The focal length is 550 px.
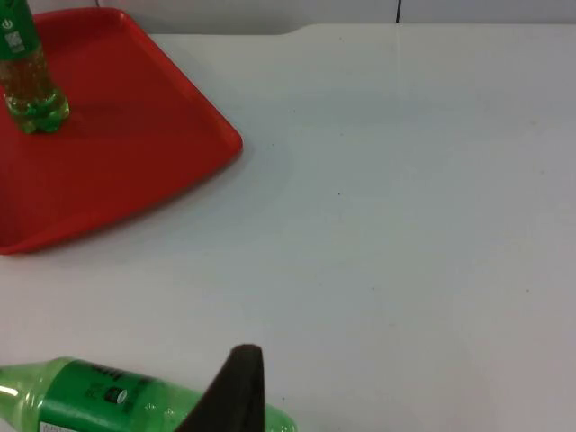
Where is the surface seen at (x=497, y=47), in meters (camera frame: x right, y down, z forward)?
(0.257, -0.226, 0.677)

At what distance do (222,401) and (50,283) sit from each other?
430 millimetres

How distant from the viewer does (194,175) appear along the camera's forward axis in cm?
52.8

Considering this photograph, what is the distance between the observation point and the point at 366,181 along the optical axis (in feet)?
1.76

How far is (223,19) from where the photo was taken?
737mm

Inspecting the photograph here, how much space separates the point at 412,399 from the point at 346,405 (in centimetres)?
4.7

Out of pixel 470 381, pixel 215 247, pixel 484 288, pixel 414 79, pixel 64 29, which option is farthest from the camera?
pixel 64 29

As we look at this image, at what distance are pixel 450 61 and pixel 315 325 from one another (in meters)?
0.40

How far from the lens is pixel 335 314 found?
0.44m

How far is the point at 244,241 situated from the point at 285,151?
125mm

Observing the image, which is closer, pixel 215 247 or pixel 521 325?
pixel 521 325

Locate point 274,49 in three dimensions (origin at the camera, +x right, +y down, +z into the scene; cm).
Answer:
(-1.6, -22.9, 69.3)

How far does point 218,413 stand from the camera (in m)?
0.09

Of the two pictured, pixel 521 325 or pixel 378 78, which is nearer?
pixel 521 325

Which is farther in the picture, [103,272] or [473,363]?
[103,272]

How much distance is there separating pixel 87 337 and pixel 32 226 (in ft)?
0.47

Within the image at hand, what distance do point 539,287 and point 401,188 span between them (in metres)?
0.15

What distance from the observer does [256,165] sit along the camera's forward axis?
0.56 metres

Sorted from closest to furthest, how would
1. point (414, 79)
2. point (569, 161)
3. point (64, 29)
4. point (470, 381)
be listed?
point (470, 381) < point (569, 161) < point (414, 79) < point (64, 29)

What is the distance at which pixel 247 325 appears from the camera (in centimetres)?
43.9

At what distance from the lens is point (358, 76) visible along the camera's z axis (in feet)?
2.13

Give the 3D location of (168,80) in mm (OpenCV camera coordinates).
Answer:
(-141, -180, 657)

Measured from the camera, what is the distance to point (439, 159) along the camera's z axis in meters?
0.55
